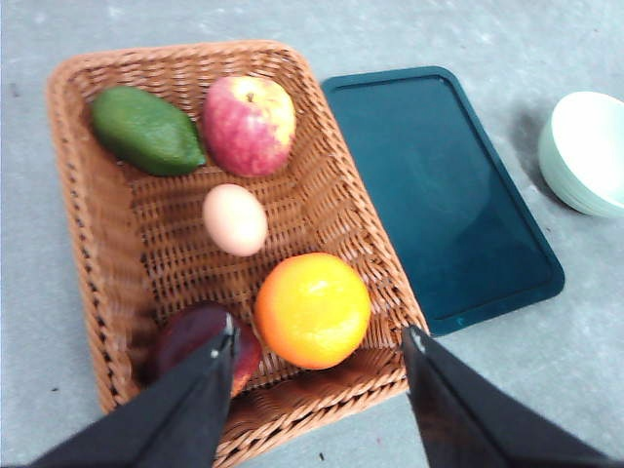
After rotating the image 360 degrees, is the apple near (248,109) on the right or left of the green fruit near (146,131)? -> right
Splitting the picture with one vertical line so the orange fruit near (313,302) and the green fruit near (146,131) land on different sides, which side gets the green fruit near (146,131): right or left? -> left
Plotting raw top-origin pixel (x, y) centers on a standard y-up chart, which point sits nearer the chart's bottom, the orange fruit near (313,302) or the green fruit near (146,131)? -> the green fruit
